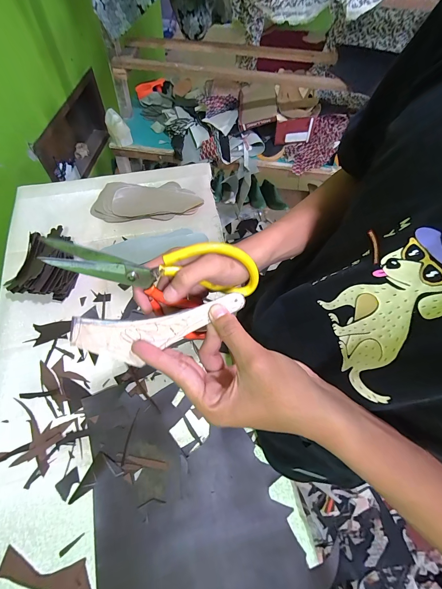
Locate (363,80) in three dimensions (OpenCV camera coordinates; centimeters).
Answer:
(45.8, -70.8, 89.1)

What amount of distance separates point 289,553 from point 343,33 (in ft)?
4.79

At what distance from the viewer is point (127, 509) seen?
500 millimetres

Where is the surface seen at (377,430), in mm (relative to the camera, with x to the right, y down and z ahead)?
(117, 102, 233)

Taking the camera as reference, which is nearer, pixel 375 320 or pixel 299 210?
pixel 375 320

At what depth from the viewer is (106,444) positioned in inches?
20.98

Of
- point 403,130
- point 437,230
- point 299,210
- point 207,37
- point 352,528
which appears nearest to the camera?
point 437,230

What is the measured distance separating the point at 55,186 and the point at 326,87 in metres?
0.95

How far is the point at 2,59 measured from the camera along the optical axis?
38.02 inches

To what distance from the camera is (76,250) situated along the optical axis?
0.24m

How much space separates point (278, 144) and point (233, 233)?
0.61 meters

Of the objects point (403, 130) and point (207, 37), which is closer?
point (403, 130)

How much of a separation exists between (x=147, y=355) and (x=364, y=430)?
177 millimetres

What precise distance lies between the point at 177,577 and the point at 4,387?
47.5 centimetres

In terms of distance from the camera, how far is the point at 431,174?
0.19 metres

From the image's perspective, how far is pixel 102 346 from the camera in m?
0.23

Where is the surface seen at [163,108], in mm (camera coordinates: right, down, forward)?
(-253, -799, 1068)

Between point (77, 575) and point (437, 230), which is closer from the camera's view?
point (437, 230)

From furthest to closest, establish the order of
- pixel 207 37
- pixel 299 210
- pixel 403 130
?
pixel 207 37 → pixel 299 210 → pixel 403 130

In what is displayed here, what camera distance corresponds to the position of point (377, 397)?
0.23 meters

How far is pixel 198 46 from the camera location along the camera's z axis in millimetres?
902

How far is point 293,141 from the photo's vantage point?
1048 millimetres

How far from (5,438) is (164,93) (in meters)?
1.31
